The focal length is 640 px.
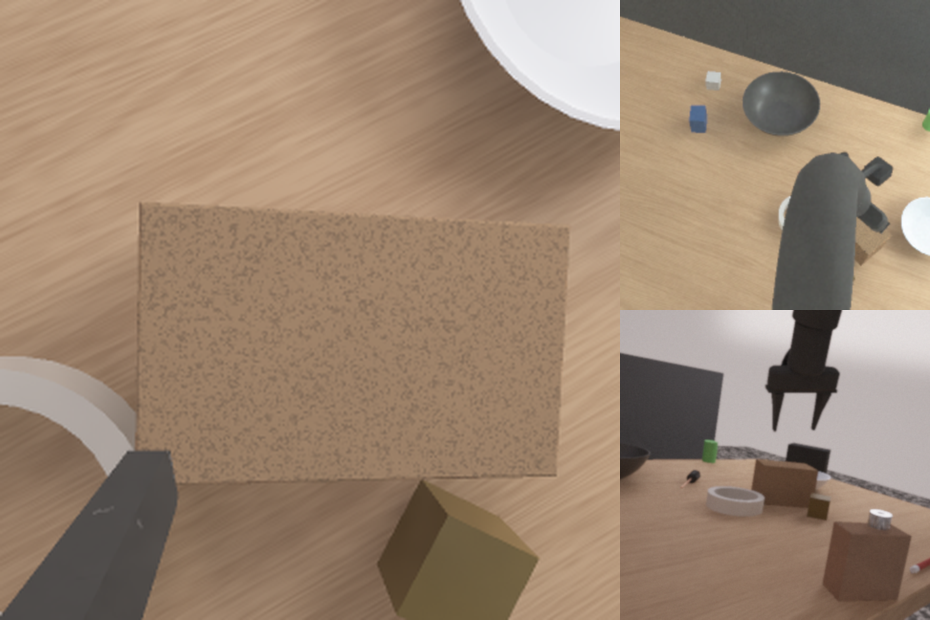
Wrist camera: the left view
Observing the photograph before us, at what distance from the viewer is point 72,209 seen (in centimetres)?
21.9

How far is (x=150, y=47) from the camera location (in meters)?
0.217

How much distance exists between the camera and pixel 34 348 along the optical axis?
22.1 centimetres

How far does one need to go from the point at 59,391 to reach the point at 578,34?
0.700 ft

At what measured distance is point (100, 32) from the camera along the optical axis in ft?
0.708

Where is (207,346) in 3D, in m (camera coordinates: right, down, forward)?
(-0.023, 0.009, 0.152)

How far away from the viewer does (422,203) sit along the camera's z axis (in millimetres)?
227

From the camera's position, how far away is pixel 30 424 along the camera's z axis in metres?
0.222

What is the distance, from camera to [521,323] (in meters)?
0.157

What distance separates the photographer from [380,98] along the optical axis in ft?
0.732

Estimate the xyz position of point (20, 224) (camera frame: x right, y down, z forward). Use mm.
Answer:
(-93, -28, 218)

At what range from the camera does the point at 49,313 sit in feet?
0.723

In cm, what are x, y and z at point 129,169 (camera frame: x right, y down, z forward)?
(-5.9, -4.7, 21.9)
